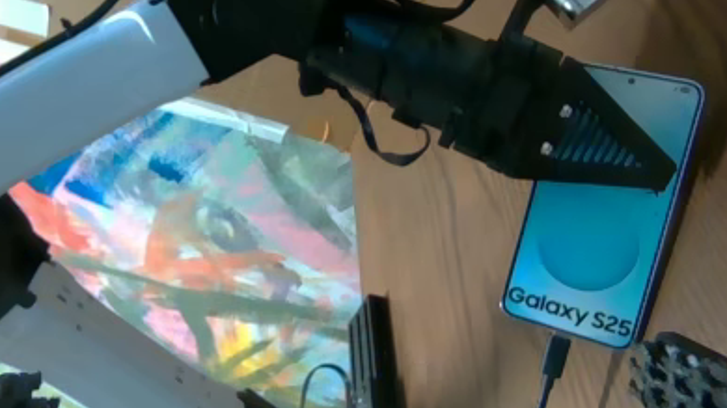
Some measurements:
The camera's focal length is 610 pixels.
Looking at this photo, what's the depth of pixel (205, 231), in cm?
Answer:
About 110.9 cm
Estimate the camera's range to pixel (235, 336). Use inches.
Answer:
About 51.5 in
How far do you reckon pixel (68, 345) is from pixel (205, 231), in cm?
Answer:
About 74.1 cm
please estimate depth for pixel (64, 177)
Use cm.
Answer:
About 100.2 cm
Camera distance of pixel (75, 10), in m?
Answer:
About 0.813 m
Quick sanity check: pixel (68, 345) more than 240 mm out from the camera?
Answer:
Yes
